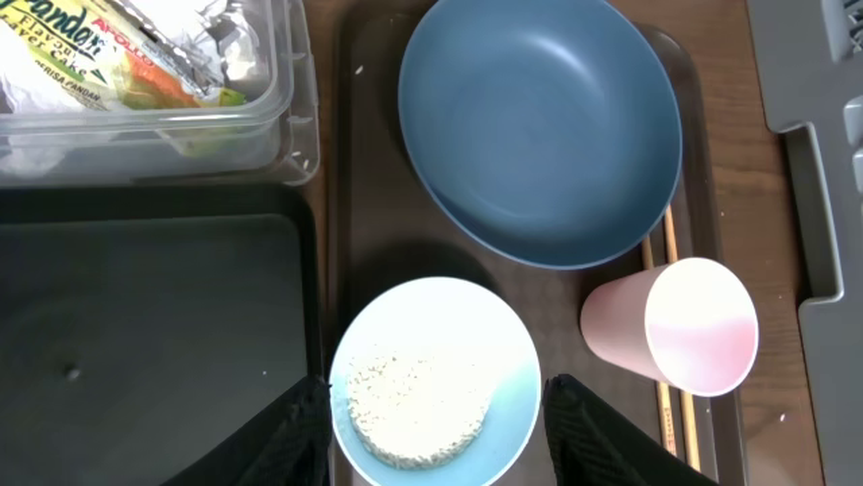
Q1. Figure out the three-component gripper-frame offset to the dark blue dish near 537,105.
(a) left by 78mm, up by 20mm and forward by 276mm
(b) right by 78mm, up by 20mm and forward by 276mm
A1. b

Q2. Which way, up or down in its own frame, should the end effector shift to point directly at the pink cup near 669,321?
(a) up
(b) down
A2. b

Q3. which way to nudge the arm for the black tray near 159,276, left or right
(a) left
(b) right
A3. a

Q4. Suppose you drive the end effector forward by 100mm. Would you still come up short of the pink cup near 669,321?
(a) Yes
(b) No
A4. a

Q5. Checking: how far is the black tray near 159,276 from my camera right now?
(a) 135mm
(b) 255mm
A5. b

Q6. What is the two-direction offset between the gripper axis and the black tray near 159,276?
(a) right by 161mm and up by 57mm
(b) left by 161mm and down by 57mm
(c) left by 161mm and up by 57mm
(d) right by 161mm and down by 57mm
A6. b

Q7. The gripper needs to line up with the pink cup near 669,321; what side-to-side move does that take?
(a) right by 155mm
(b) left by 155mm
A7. a

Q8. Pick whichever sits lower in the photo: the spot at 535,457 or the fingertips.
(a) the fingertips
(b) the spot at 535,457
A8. b

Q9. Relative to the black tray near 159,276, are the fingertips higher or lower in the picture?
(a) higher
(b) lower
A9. b

